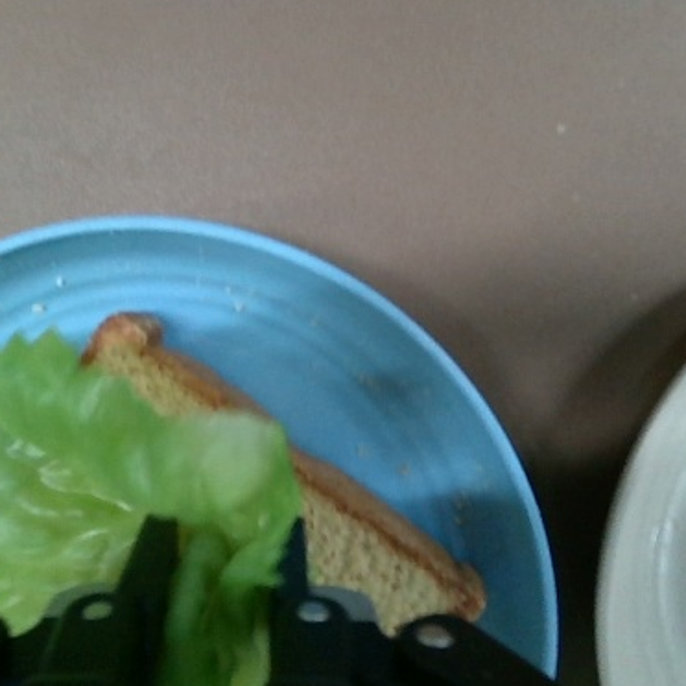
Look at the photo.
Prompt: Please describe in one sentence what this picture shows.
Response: A black gripper holds a green lettuce leaf over a slice of bread on a blue plate, with part of a white dish visible to the right on a brownish-grey surface.

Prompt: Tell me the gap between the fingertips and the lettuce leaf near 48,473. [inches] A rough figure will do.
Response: Roughly 2 inches.

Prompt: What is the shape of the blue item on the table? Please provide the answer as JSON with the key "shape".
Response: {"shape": "round"}

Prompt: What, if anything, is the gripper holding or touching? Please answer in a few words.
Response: A green lettuce leaf.

